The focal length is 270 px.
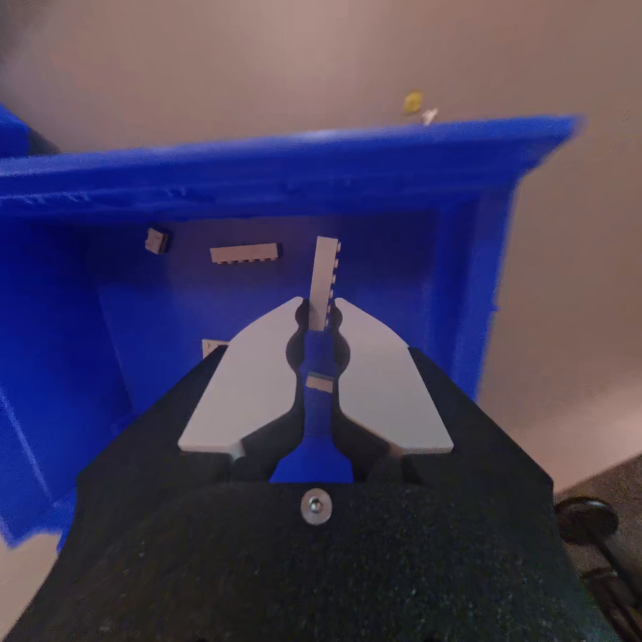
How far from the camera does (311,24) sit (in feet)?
0.495

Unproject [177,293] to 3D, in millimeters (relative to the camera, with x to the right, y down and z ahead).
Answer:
(-112, -22, 211)

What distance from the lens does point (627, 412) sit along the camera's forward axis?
202 mm

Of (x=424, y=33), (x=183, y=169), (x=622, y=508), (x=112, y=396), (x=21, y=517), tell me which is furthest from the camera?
(x=622, y=508)

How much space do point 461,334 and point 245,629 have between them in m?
0.147

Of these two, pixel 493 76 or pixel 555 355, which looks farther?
pixel 555 355

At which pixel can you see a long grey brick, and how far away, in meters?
(245, 254), 0.188 meters

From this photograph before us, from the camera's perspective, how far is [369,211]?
17.0 centimetres

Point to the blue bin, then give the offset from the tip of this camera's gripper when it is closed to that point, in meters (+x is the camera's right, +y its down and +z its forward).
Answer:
(243,180), offset (-0.030, -0.047, -0.036)

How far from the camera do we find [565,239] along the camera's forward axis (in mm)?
171

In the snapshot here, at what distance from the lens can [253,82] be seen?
16.3 centimetres

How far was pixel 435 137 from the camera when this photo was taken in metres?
0.077

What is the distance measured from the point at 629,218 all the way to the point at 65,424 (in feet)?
1.318

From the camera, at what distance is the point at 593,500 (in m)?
1.054

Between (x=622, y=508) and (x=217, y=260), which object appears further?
(x=622, y=508)

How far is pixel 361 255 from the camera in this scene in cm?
18.7

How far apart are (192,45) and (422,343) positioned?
0.241 metres

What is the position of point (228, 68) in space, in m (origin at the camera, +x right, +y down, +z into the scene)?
(-0.055, -0.152, 0.162)
